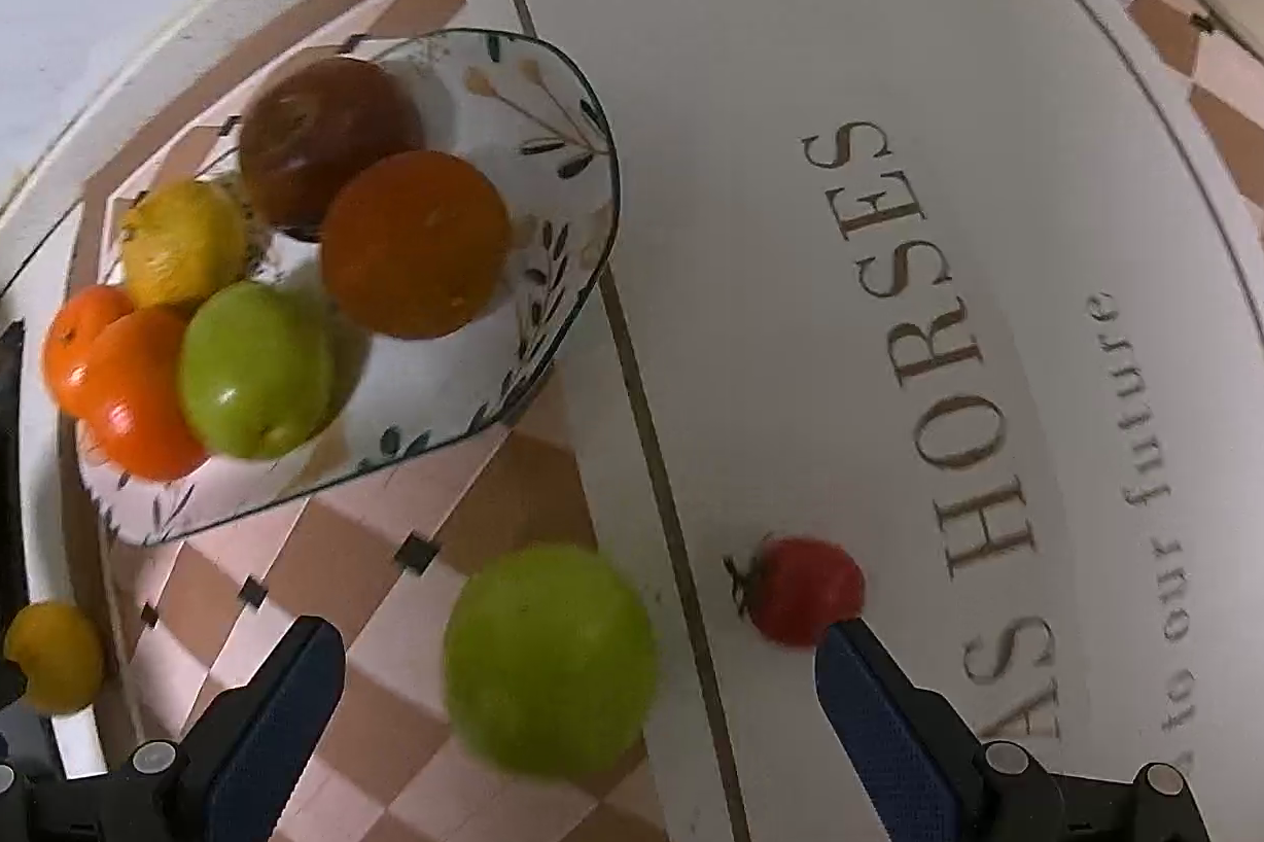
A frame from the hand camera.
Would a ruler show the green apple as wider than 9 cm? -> no
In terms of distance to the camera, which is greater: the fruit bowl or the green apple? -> It would be the fruit bowl.
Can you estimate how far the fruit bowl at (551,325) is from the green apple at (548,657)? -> Estimated: 8.6 cm.
